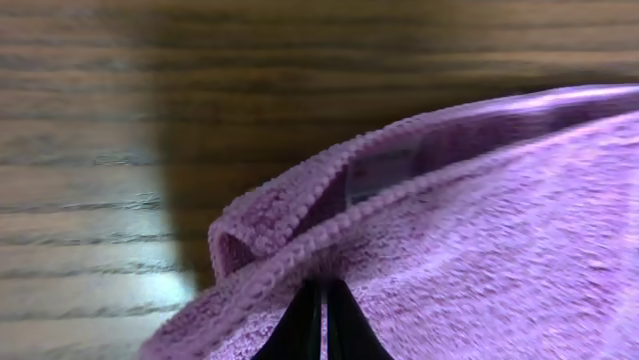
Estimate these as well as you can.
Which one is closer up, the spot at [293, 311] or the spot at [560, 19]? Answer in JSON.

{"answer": "spot at [293, 311]"}

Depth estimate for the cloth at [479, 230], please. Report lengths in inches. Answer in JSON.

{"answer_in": 3.9}

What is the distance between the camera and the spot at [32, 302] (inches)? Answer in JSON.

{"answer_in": 3.6}

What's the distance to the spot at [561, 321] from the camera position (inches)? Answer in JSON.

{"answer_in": 4.7}

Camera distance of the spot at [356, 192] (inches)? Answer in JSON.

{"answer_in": 3.5}

